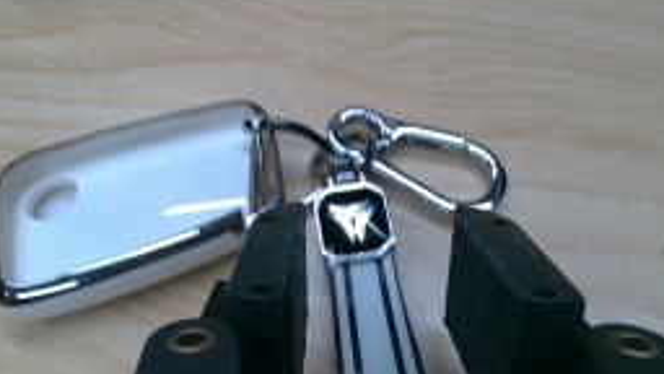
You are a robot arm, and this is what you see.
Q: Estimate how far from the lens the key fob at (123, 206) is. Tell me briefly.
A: Its depth is about 129 mm.
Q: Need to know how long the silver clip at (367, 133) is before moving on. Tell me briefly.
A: Probably 47 mm.
